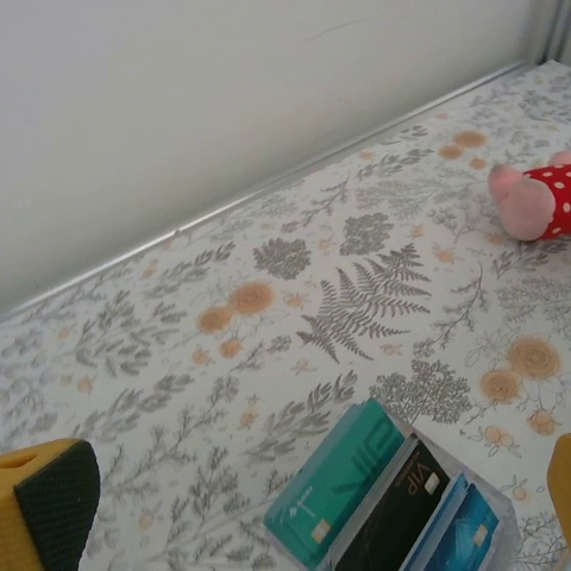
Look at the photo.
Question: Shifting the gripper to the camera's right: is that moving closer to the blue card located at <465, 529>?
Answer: Yes.

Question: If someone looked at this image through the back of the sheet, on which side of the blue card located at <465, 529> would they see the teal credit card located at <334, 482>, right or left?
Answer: Right.

